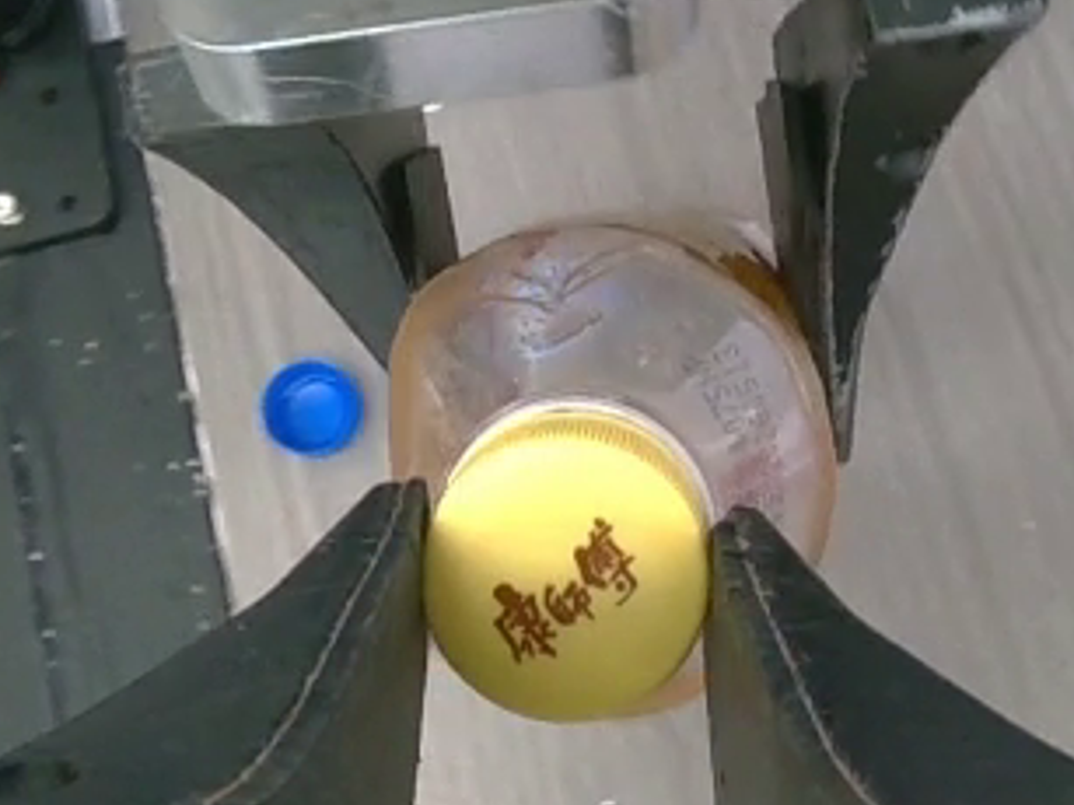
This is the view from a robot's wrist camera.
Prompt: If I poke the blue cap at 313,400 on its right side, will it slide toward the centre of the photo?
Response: no

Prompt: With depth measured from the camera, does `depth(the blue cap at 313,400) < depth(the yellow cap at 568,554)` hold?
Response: no

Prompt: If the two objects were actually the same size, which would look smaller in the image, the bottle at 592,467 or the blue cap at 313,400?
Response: the blue cap

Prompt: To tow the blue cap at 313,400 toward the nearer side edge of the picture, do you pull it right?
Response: no

